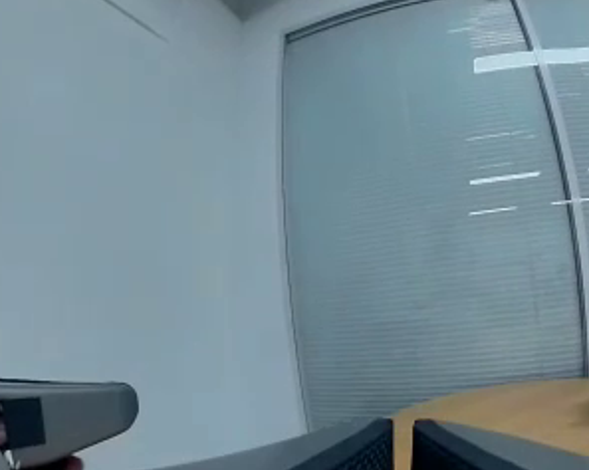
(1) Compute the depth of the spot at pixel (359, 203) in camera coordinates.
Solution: 1.03 m or so.
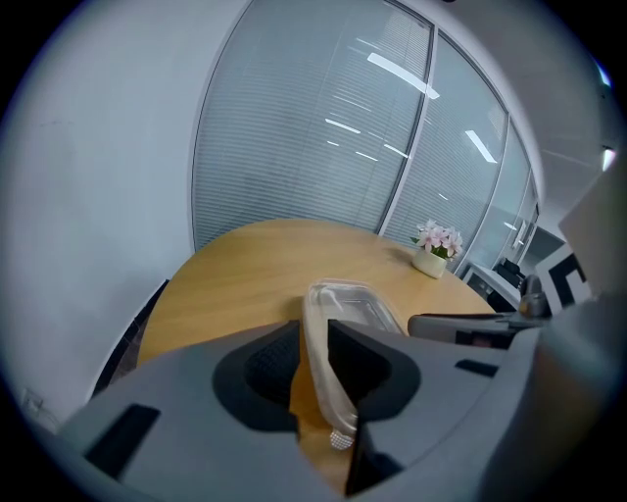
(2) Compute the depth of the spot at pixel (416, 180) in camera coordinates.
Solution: 0.68 m or so.
